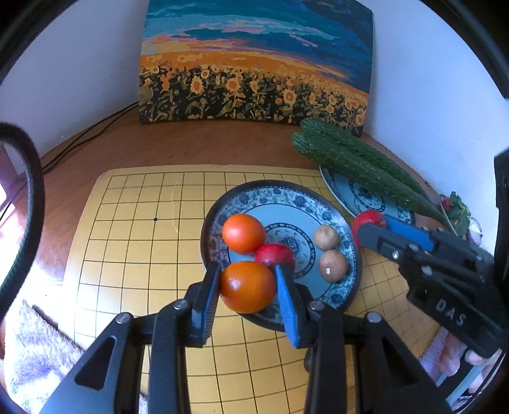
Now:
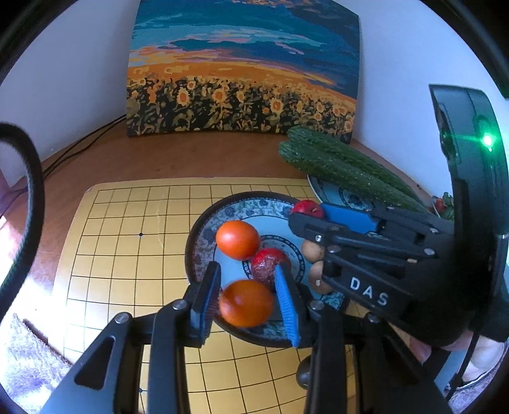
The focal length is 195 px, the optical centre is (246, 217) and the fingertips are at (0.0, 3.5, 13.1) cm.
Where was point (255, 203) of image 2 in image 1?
[268, 192]
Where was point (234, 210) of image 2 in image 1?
[248, 198]
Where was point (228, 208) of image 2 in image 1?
[243, 195]
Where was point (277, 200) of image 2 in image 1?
[290, 189]
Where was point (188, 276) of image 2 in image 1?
[204, 260]
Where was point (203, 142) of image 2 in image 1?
[216, 130]
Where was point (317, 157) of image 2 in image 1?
[329, 149]
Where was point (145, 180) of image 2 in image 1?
[159, 166]
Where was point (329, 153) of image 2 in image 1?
[341, 145]
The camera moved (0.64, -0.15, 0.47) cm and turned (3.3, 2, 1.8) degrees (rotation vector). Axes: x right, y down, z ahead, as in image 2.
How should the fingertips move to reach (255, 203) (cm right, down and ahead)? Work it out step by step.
Match in image 1: (268, 192)
Lens distortion: small
Without the rotation = (268, 192) rotated by (-3.3, -2, -1.8) degrees = (260, 203)
Shift in x = 260 - 255 = 5 px, too small to triangulate
Depth by eye ~ 19.9 cm
Right of the camera = (x - centre x) * depth / focal length = (255 - 246) * 19.9 / 195 = 0.9 cm
Down from the camera = (y - centre y) * depth / focal length = (203 - 217) * 19.9 / 195 = -1.4 cm
Offset = (right, down, depth) - fingertips = (0.9, -1.4, 19.9) - (0.0, 3.5, 13.1) = (0.9, -4.9, 6.8) cm
If I closed now, would that point be between the fingertips? no
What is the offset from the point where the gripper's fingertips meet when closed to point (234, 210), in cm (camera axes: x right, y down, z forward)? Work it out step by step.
Match in image 1: (248, 198)
Lens distortion: small
Without the rotation = (248, 198) rotated by (-3.3, -2, -1.8) degrees = (241, 209)
Shift in x = 241 - 234 = 7 px, too small to triangulate
Depth by eye ~ 18.8 cm
Right of the camera = (x - centre x) * depth / focal length = (234 - 246) * 18.8 / 195 = -1.2 cm
Down from the camera = (y - centre y) * depth / focal length = (210 - 217) * 18.8 / 195 = -0.7 cm
Offset = (right, down, depth) - fingertips = (-1.2, -0.7, 18.8) - (0.0, 3.5, 13.1) = (-1.2, -4.2, 5.7) cm
If I closed now, would that point be between the fingertips? no
